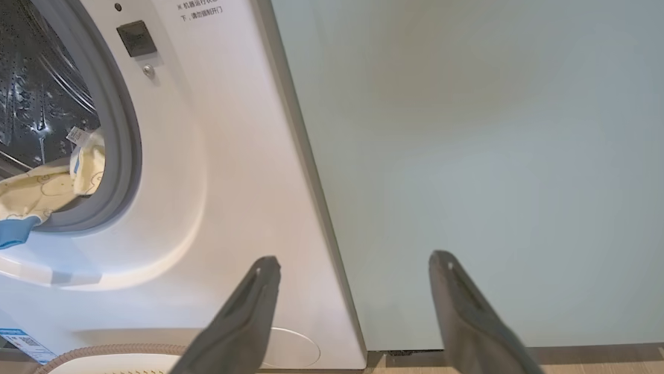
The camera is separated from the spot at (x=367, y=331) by 43.3 centimeters.
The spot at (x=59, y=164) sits 47.7 centimeters from the camera.
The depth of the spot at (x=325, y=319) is 43.1 centimeters.
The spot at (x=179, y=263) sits 40.0 centimeters from the camera.
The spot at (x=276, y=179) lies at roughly 31.6 centimeters from the camera.
